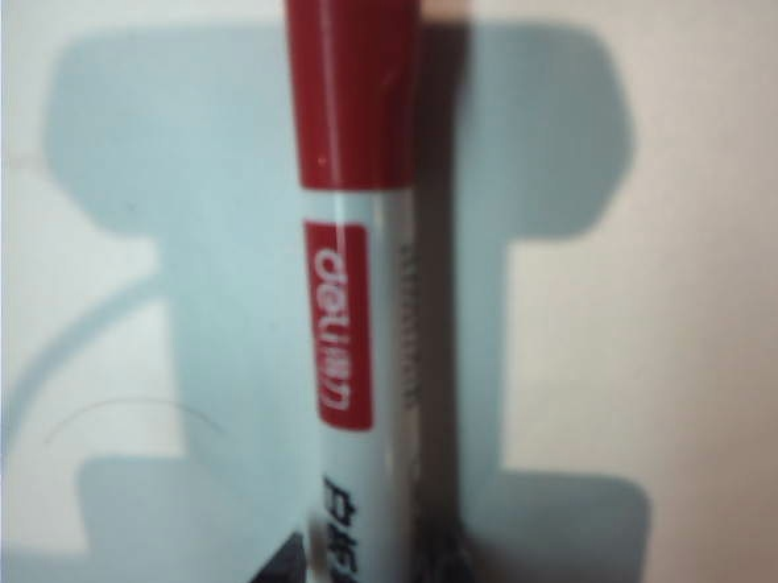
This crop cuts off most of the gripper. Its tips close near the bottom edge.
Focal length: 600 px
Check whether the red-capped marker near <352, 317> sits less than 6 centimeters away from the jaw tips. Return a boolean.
true
